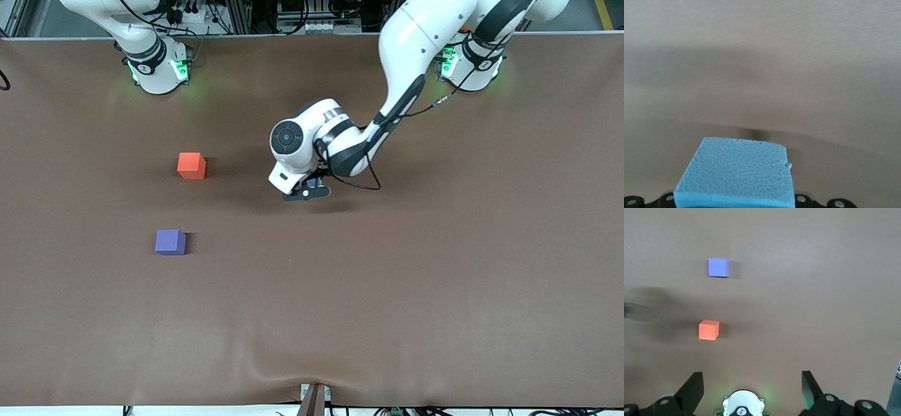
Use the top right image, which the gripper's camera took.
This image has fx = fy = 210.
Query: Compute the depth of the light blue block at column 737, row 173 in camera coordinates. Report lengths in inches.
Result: Maybe 4.2 in.
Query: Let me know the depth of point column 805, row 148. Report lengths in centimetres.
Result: Roughly 17.2 cm from the viewpoint.
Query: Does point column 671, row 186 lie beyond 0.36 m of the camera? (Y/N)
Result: N
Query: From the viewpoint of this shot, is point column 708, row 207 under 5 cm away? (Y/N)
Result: N
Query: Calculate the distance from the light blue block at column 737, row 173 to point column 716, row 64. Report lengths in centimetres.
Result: It's about 8.9 cm.
